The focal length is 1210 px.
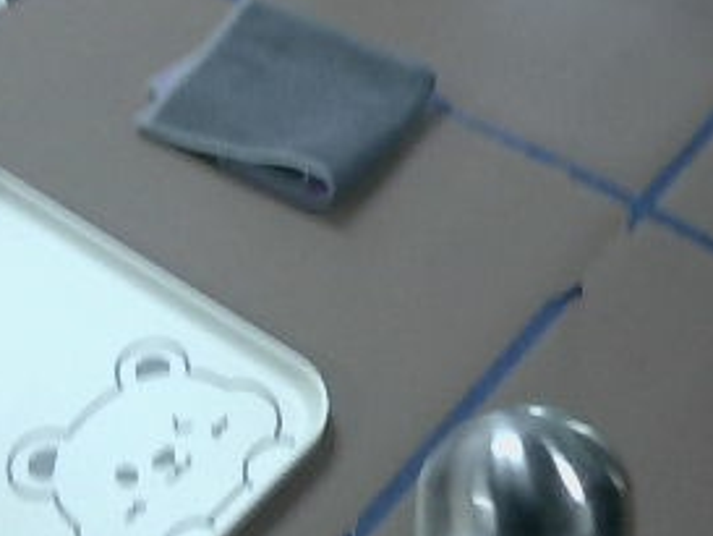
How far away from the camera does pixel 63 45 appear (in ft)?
2.518

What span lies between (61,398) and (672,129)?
1.274 ft

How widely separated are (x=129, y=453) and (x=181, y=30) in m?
0.326

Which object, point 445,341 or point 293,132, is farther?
point 293,132

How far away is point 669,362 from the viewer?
0.599 m

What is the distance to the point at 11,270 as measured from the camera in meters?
0.634

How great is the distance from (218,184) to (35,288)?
11.8 centimetres

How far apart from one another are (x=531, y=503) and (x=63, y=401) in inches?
19.27

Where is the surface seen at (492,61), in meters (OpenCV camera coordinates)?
(0.085, -0.129, 0.768)

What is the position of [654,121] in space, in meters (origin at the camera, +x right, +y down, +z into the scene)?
(0.180, -0.088, 0.731)

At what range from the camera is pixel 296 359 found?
58.6cm

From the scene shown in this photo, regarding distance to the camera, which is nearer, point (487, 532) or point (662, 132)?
point (487, 532)

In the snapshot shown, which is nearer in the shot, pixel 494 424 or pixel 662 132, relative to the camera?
pixel 494 424

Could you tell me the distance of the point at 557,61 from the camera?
2.525 feet

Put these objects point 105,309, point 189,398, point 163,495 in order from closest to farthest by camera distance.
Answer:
point 163,495 < point 189,398 < point 105,309

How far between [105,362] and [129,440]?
1.96 inches

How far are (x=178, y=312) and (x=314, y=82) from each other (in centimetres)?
18.6

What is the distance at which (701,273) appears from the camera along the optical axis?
0.644m

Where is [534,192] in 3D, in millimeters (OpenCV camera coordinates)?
(100, -43, 686)

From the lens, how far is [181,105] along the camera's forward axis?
28.38 inches

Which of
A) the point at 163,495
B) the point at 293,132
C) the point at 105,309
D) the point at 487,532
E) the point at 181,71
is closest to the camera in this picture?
the point at 487,532

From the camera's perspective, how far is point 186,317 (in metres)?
0.613

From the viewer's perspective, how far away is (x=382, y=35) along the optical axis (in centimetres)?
78.4
